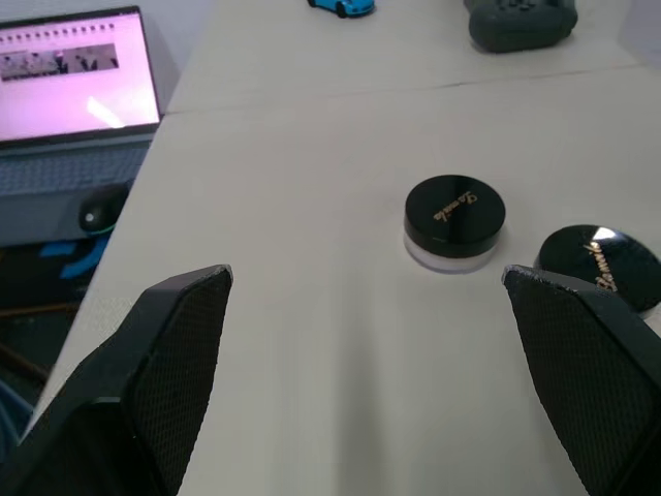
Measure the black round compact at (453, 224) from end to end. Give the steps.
True span ≈ 4.9 cm
Endpoints: (404, 222), (502, 226)
Span in the image = √((502 − 404)² + (226 − 222)²) = 98 px
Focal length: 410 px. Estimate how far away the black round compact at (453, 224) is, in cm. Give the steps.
Distance = focal length × true span / span in the image = 410 × 4.9 / 98 = 20.5 cm
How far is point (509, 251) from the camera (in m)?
0.222
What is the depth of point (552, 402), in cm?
8.0
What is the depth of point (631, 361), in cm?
6.0
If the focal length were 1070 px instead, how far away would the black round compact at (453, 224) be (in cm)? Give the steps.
Distance = focal length × true span / span in the image = 1070 × 4.9 / 98 = 53.5 cm
